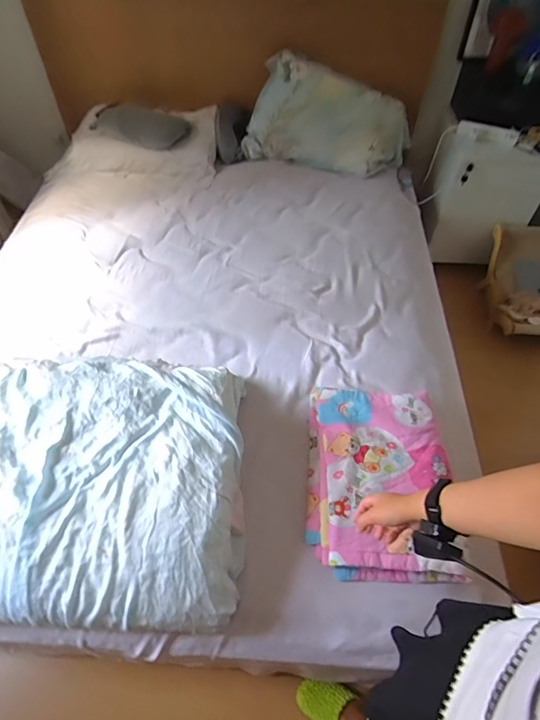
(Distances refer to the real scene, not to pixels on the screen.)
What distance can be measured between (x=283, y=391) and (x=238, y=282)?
0.47 meters

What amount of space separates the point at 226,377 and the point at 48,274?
0.97 metres

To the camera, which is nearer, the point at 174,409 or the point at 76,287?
the point at 174,409

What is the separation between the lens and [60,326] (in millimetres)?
1353

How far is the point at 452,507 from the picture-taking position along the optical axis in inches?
21.39

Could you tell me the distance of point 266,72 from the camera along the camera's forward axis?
6.726 ft

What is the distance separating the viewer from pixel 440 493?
57.8 cm

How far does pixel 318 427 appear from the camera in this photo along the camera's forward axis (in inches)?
44.88

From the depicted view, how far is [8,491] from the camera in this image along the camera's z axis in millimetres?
854

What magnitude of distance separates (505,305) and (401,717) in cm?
153.5

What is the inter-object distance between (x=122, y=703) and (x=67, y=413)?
2.930ft

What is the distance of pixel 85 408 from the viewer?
0.93 meters

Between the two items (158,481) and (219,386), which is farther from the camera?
(219,386)

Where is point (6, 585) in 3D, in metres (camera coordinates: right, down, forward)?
(-0.479, 0.409, 0.802)

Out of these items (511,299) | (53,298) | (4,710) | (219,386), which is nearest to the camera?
(219,386)

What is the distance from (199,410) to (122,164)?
1.41 metres

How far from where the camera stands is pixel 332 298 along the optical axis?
145.3 centimetres

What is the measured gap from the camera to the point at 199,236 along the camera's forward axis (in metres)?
1.73

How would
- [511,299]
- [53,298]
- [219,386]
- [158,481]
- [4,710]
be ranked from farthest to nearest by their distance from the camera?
[511,299]
[53,298]
[4,710]
[219,386]
[158,481]

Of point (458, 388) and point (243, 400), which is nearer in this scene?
point (243, 400)

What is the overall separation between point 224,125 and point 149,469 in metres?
1.71

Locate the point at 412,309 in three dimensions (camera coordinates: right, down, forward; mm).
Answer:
(486, -174, 1510)

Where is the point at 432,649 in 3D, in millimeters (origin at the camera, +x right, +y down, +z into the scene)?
(243, 434, 662)
